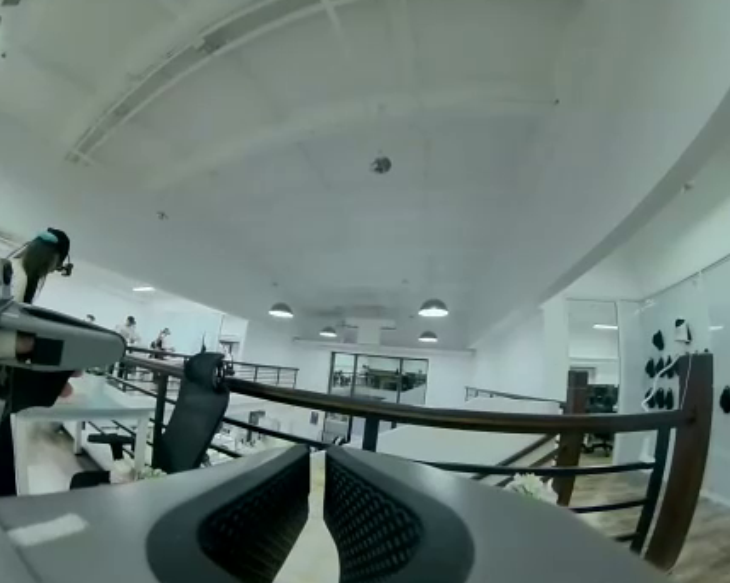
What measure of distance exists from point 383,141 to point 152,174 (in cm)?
326.2

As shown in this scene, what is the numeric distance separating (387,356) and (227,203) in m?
5.503

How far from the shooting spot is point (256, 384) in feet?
3.839

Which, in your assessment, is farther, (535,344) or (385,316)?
(385,316)

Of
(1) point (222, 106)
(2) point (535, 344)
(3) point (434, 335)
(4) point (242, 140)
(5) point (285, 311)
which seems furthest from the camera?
(3) point (434, 335)

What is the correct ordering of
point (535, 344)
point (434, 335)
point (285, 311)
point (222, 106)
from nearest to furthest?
point (222, 106), point (535, 344), point (285, 311), point (434, 335)

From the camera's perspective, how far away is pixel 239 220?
13.173 feet

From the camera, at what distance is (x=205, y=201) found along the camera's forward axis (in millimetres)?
3534

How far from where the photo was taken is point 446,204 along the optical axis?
3634mm

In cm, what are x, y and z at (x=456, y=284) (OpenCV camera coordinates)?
(199.5, -16.7, 555.7)

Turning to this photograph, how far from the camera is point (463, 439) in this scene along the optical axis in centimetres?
215.8

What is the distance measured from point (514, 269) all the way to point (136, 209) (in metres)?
5.727

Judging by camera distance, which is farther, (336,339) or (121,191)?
(336,339)

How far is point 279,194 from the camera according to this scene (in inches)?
140.27

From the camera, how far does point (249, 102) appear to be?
227.8cm

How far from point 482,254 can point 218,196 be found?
4.488m

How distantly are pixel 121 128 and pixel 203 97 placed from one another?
4.093 feet

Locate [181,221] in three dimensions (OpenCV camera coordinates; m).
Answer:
(-3.064, -1.280, 3.665)

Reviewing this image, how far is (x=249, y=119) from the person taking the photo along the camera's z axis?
97.26 inches

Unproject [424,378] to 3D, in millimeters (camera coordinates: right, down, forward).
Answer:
(1662, 2317, 6726)

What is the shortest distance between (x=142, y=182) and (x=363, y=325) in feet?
19.333

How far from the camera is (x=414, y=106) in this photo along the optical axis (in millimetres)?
2393

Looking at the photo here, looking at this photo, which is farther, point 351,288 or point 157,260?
point 351,288
